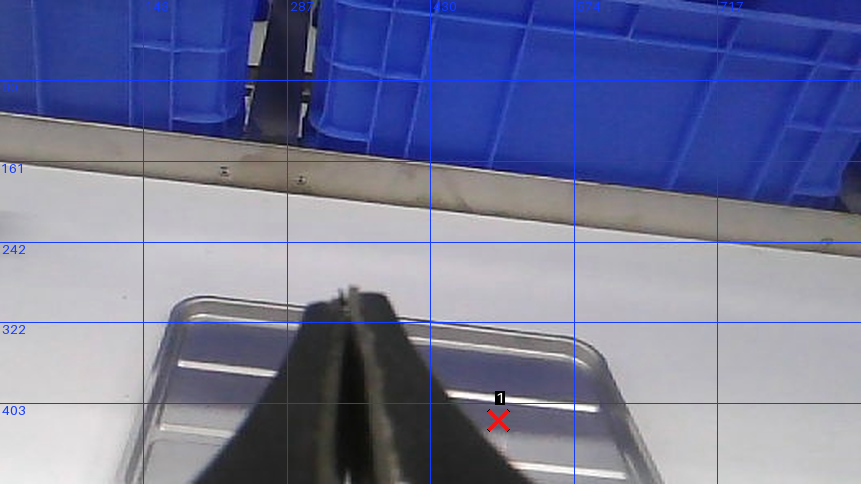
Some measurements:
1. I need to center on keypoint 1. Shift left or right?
Right.
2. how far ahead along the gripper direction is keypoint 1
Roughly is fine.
About 228 millimeters.
